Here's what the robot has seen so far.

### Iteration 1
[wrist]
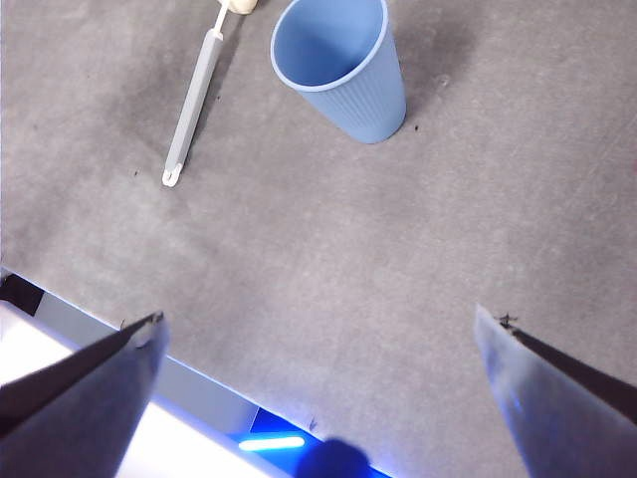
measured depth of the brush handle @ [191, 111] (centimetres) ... 45.2
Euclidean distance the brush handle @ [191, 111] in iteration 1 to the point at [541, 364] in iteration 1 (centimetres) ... 43.3
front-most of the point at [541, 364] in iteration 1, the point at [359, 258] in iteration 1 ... point at [541, 364] in iteration 1

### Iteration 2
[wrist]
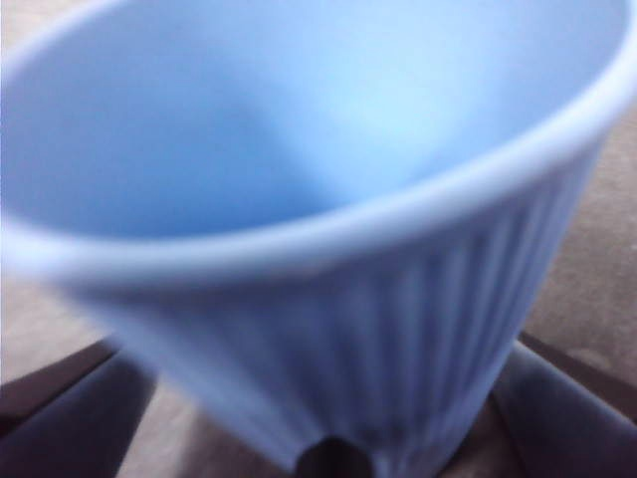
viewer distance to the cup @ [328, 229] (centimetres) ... 4.8

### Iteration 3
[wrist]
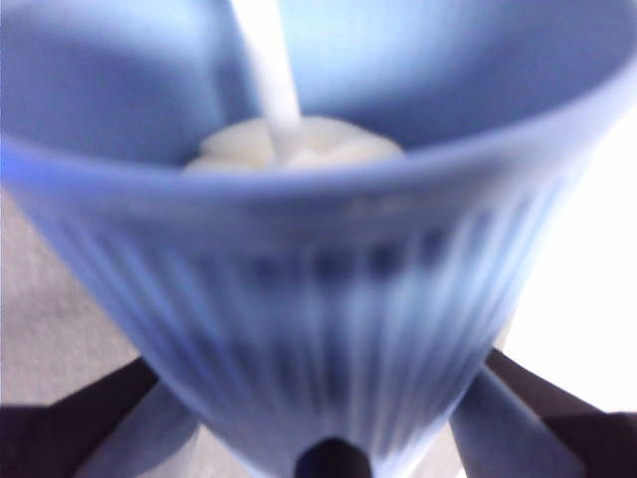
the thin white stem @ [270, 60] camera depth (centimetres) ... 11.2
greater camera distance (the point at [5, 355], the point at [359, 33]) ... point at [5, 355]
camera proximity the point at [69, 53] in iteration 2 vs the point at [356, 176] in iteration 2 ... point at [69, 53] in iteration 2
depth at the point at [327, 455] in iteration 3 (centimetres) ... 6.5
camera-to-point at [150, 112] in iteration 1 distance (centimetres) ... 49.6
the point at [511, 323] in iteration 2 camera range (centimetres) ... 7.5
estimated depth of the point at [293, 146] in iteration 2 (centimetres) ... 11.1
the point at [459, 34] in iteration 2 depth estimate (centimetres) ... 8.5
